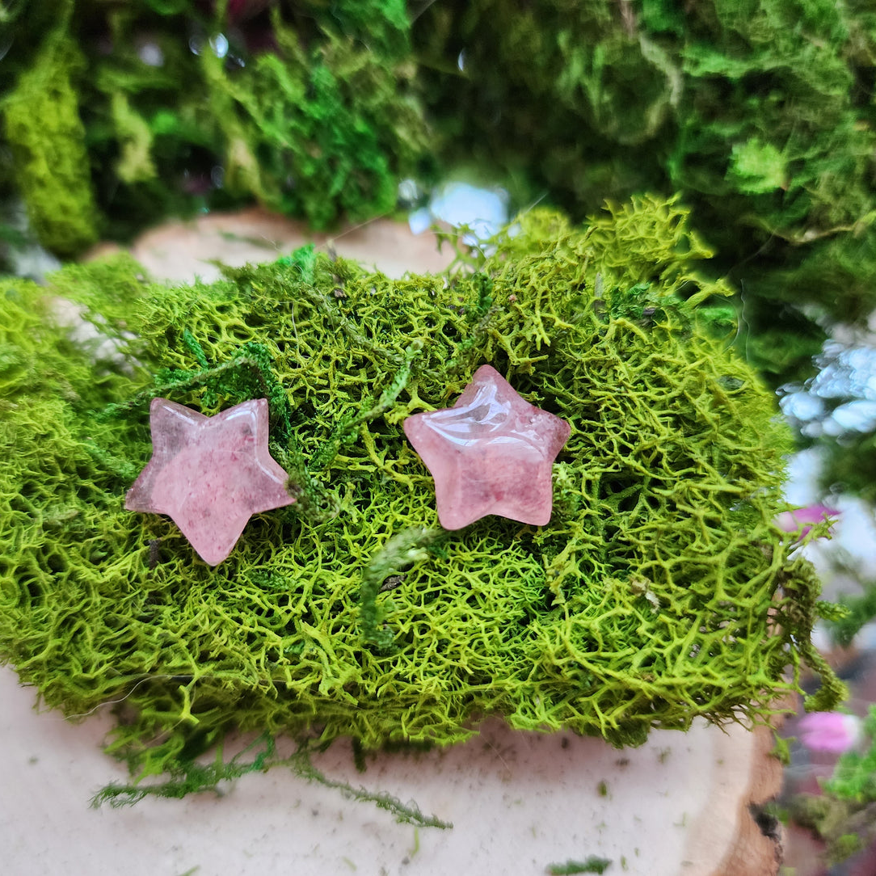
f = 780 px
**I'm checking: the point at (14, 440) further than 4 cm from the camera? (Y/N)**
Y.

**camera to the moss clump at (297, 572) distance pls
Use a full sentence.**
Relative to the camera, the moss clump at (297, 572) sits at a depth of 7.5 cm.

**Looking at this photo, what's the depth of the pink flower at (830, 731)? Use a full sentence.**
Judging by eye, the pink flower at (830, 731) is 8.5 cm from the camera.

**How far does the speckled pink stone at (208, 473) sit from the moss clump at (297, 572)? Use a full sentence.**
The distance from the moss clump at (297, 572) to the speckled pink stone at (208, 473) is 1.3 cm.

**Work out how far the star-shaped gemstone at (489, 453) is from the camera's viewpoint. Use a full sentence.**
The scene depth at the star-shaped gemstone at (489, 453) is 7.1 cm.

**how far away is the speckled pink stone at (208, 473) from the camera in this shot
Use a full sentence.**
The speckled pink stone at (208, 473) sits 7.3 cm from the camera.

